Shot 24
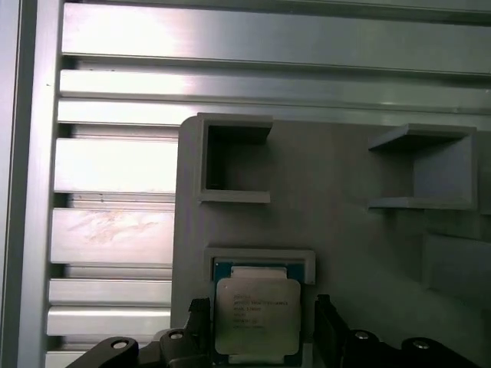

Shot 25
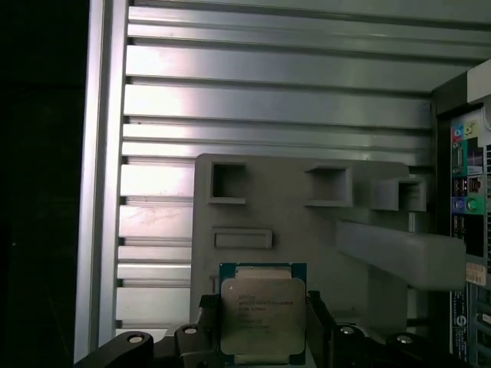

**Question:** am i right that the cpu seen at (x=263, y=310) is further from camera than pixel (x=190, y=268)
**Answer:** no

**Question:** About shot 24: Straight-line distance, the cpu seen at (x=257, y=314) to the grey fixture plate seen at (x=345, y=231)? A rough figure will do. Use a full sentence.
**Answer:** The segment joining the cpu seen at (x=257, y=314) and the grey fixture plate seen at (x=345, y=231) has a length of 0.07 meters.

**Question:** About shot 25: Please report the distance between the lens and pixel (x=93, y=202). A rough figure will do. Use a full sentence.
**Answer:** From where the picture was taken, pixel (x=93, y=202) is about 0.29 meters away.

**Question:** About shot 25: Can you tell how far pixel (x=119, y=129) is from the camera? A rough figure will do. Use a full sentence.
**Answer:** From where the picture was taken, pixel (x=119, y=129) is about 0.30 meters away.

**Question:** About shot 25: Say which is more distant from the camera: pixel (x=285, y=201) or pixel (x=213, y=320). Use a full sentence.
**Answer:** For pixel (x=285, y=201) versus pixel (x=213, y=320), the deeper object is pixel (x=285, y=201).

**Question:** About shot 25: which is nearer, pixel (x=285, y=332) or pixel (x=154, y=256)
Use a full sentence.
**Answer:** Looking at pixel (x=285, y=332) and pixel (x=154, y=256), the camera sits closer to pixel (x=285, y=332).

